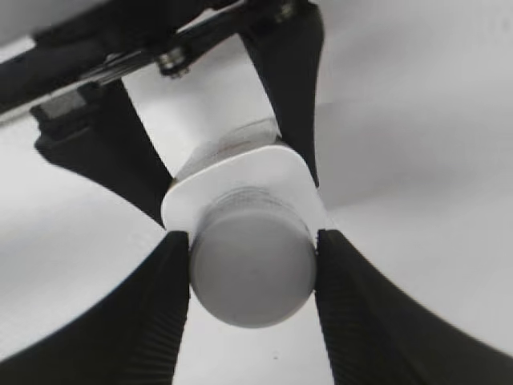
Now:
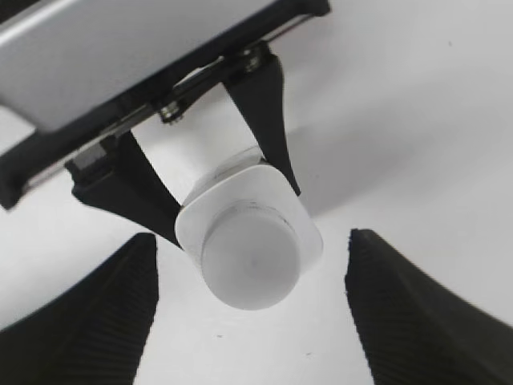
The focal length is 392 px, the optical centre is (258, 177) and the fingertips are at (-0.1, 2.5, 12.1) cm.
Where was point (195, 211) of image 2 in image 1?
[189, 192]
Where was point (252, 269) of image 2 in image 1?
[252, 280]
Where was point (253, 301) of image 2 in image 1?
[249, 318]
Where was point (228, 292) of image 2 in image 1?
[219, 301]
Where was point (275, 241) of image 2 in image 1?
[284, 246]
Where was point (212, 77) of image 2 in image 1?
[229, 23]
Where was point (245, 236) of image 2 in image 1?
[247, 236]
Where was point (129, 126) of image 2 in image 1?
[118, 73]
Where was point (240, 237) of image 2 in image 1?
[241, 235]
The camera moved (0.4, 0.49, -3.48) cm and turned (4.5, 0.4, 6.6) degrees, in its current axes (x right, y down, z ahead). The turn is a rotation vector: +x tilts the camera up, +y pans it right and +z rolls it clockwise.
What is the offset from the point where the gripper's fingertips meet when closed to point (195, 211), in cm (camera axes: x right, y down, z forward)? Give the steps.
Same point in image 1: (189, 192)
Lens distortion: small
With the camera's turn undone = (189, 192) rotated by (-4.5, -0.4, -6.6) degrees = (190, 231)
Shift in y = 231 - 211 = 20 px
Pixels from centre = 231 - 177 = 54 px
Depth = (focal length · move down - pixels from centre · move ahead) / shift = (392 · 0.49 - 54 · (-3.48)) / 20 = (192.08 - (-187.92)) / 20 = 380 / 20 = 19.0 cm
Right of the camera = (x - centre x) · depth / focal length = (195 - 258) · 19.0 / 392 = -3.1 cm
Down from the camera = (y - centre y) · depth / focal length = (211 - 177) · 19.0 / 392 = 1.6 cm
Offset = (right, down, depth) - fingertips = (-3.1, 1.6, 19.0) - (-0.1, 2.5, 12.1) = (-3.0, -0.9, 6.9) cm
Between the fingers? no
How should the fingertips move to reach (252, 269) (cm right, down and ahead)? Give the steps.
Same point in image 1: (252, 280)
Lens distortion: small
With the camera's turn undone = (252, 280) rotated by (-4.5, -0.4, -6.6) degrees = (263, 314)
Shift in y = 314 - 269 = 45 px
Pixels from centre = 314 - 177 = 137 px
Depth = (focal length · move down - pixels from centre · move ahead) / shift = (392 · 0.49 - 137 · (-3.48)) / 45 = (192.08 - (-476.76)) / 45 = 668.84 / 45 = 14.9 cm
Right of the camera = (x - centre x) · depth / focal length = (252 - 258) · 14.9 / 392 = -0.2 cm
Down from the camera = (y - centre y) · depth / focal length = (269 - 177) · 14.9 / 392 = 3.5 cm
Offset = (right, down, depth) - fingertips = (-0.2, 3.5, 14.9) - (-0.1, 2.5, 12.1) = (-0.1, 1.0, 2.8) cm
Between the fingers? no
